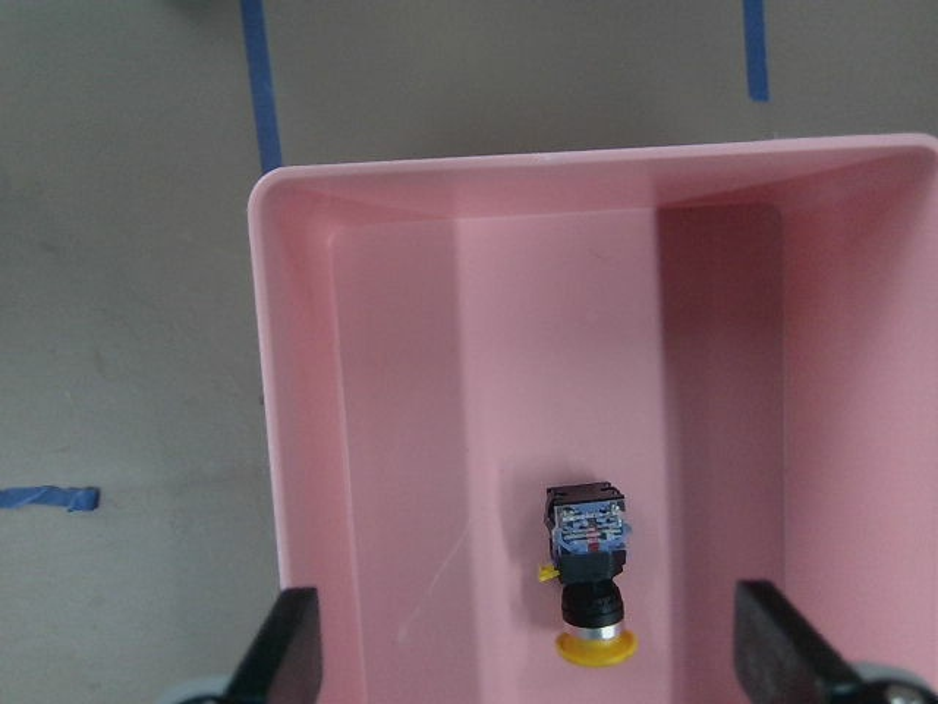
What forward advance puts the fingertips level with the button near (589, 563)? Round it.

14 cm

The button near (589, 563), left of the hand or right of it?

right

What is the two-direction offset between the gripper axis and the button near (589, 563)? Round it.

right by 4 cm; down by 5 cm

